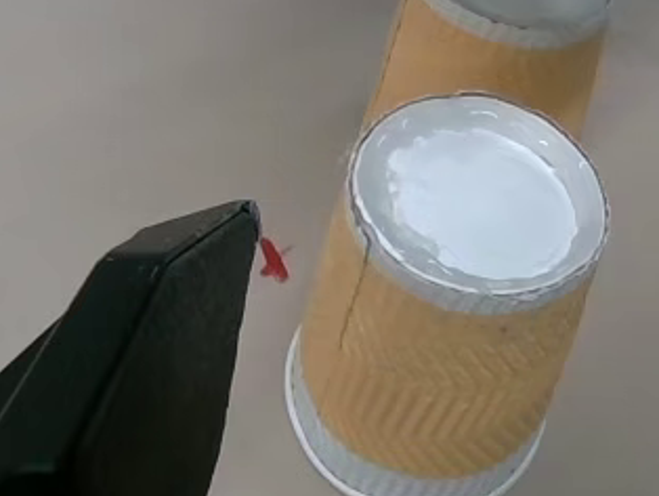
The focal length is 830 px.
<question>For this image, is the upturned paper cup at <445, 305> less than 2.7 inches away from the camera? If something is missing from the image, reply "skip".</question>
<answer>no</answer>
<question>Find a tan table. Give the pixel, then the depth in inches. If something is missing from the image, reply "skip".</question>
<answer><47, 51>, 11.2 inches</answer>
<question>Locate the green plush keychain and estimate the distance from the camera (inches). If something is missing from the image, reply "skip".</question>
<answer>skip</answer>
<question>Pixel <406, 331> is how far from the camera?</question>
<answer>6.2 inches</answer>
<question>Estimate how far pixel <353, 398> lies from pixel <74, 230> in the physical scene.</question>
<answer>4.2 inches</answer>
